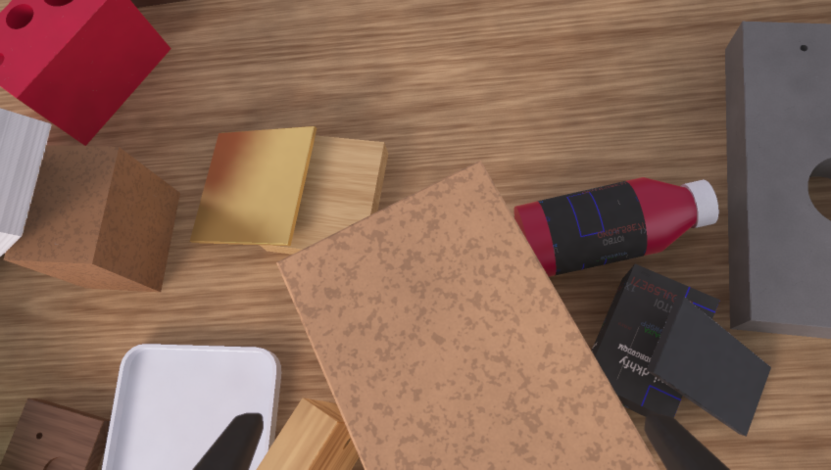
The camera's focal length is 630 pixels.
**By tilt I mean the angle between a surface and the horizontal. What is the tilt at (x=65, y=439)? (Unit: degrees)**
0 deg

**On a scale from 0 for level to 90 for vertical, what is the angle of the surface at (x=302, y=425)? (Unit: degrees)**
0 deg

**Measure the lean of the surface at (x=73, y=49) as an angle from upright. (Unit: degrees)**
0 deg

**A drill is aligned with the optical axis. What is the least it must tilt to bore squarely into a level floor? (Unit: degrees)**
18 deg

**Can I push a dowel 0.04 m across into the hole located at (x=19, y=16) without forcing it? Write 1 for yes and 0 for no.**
0

